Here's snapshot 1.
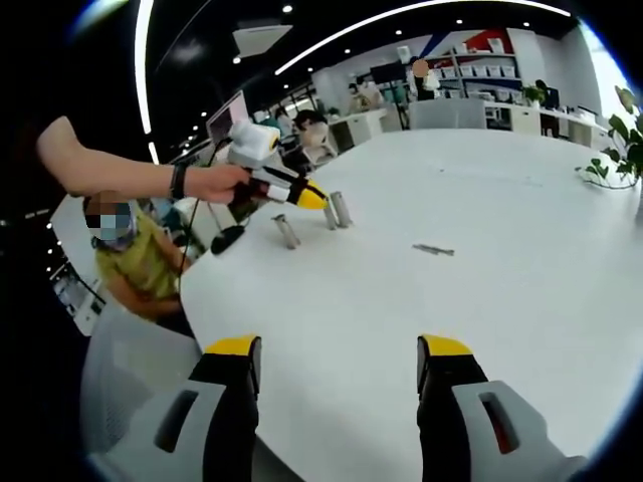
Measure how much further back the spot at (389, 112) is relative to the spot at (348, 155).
2507mm
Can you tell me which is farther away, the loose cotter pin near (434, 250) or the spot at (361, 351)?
the loose cotter pin near (434, 250)
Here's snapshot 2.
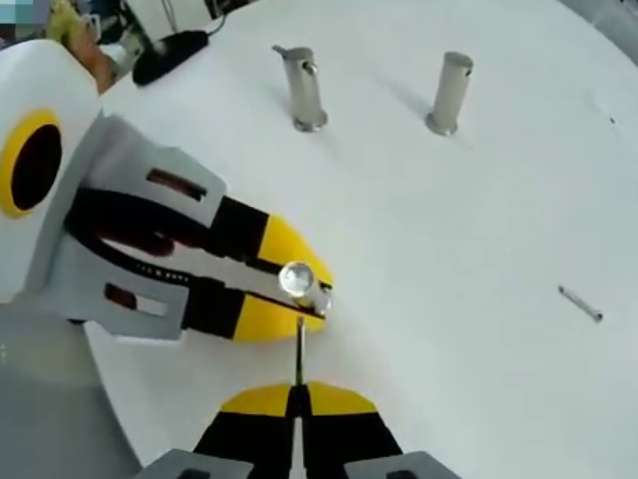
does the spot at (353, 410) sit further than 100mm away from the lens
no
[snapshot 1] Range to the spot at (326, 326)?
227mm
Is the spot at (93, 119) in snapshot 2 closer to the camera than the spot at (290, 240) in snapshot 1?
yes
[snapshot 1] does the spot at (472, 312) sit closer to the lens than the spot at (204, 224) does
yes
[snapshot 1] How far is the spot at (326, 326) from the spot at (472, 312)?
160mm
